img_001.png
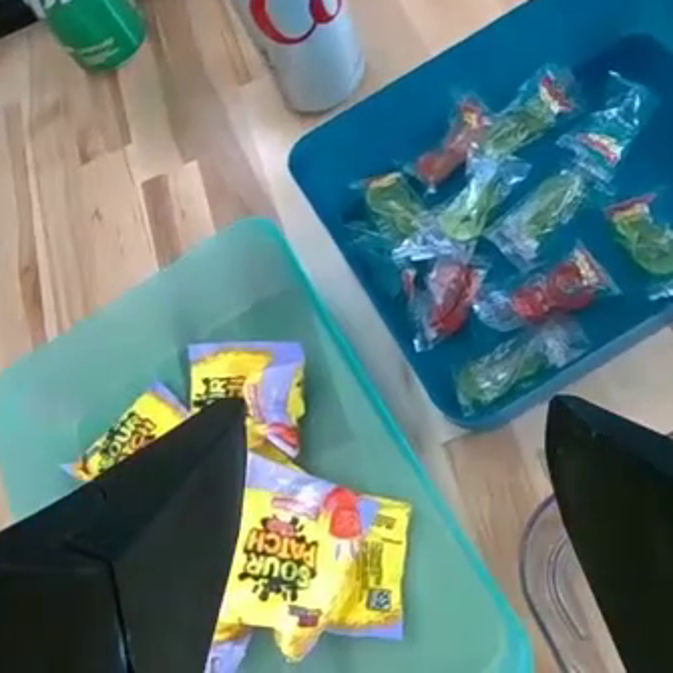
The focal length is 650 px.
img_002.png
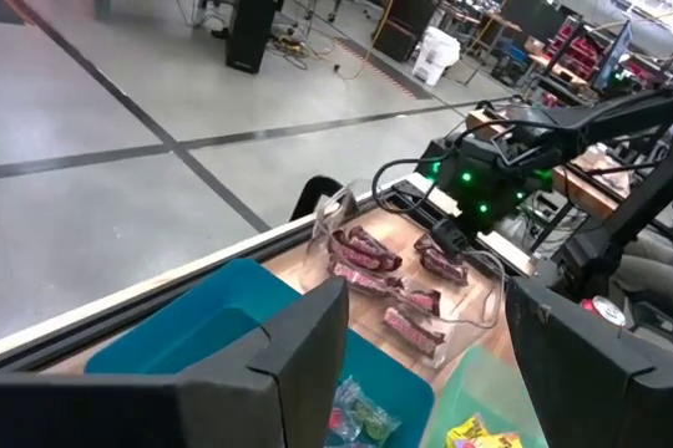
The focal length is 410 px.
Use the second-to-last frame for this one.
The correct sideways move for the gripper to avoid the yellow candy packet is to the right.
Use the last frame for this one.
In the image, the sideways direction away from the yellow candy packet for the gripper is left.
